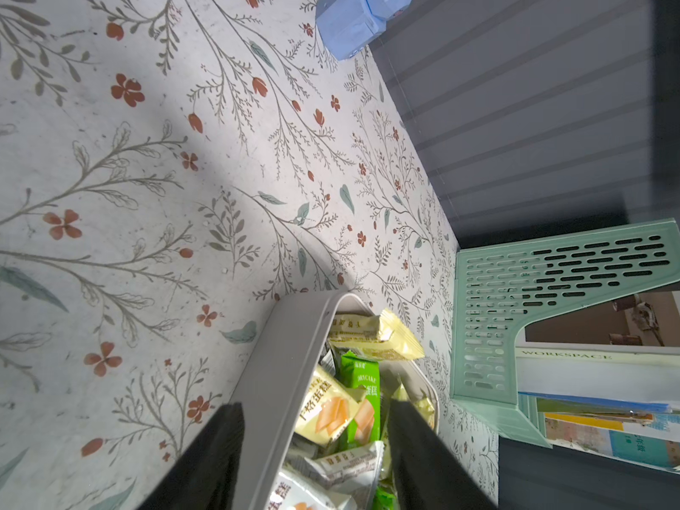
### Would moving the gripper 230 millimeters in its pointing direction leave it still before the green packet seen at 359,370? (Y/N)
N.

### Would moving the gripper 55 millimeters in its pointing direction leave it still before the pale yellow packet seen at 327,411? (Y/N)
Y.

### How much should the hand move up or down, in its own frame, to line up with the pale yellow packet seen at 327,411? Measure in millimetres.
94 millimeters down.

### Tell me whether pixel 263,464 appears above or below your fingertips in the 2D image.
Below.

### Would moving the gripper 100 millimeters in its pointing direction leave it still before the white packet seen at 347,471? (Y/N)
N.

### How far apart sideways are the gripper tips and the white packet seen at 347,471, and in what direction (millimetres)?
25 millimeters right.

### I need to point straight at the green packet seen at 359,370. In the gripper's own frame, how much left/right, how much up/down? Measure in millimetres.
41 millimeters right, then 104 millimeters down.

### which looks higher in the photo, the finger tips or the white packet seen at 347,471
The finger tips.

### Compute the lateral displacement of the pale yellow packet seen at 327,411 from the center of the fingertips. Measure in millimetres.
12 millimeters right.

